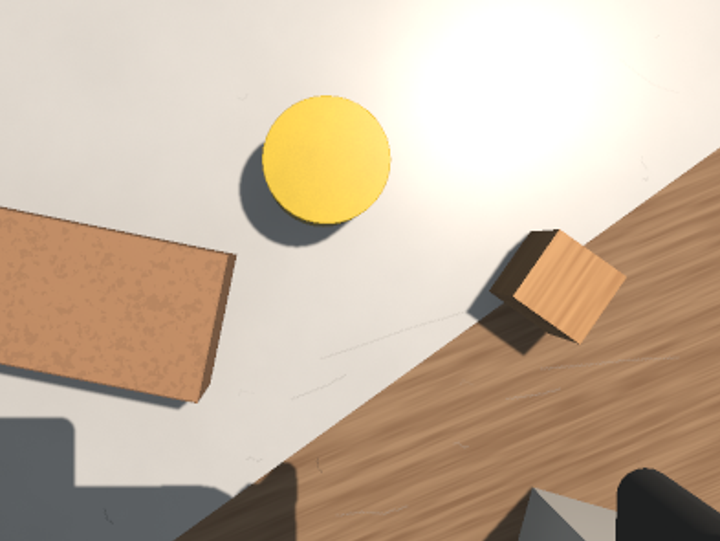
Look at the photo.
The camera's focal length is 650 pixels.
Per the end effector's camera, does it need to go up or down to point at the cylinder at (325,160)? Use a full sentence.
In my own camera frame, to point at the cylinder at (325,160) I have to go up.
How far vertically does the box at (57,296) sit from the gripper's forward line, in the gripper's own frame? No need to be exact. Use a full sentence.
In the end effector's frame, the box at (57,296)'s up/down displacement from the approach line is 2cm up.
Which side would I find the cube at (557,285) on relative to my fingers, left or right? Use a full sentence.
With respect to the fingers, the cube at (557,285) is located on the right.
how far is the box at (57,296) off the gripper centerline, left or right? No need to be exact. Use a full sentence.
For the fingers to line up with the box at (57,296), the hand should shift 9cm left.
